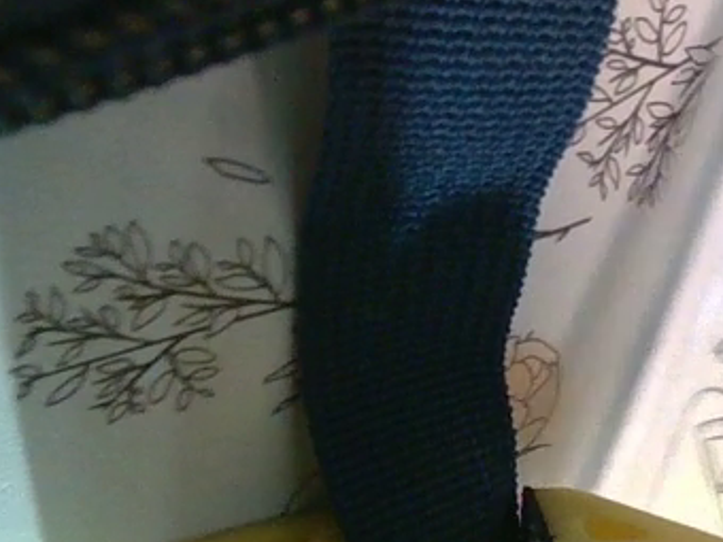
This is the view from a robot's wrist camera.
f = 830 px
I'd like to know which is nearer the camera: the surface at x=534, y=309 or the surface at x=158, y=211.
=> The surface at x=158, y=211 is nearer the lens.
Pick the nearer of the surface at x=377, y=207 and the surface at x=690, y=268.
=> The surface at x=377, y=207, by the look of it.
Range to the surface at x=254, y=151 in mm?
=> Around 72 millimeters.
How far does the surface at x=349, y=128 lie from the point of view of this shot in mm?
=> Looks like 71 millimeters.
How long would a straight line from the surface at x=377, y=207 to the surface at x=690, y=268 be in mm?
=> Somewhere around 51 millimeters.
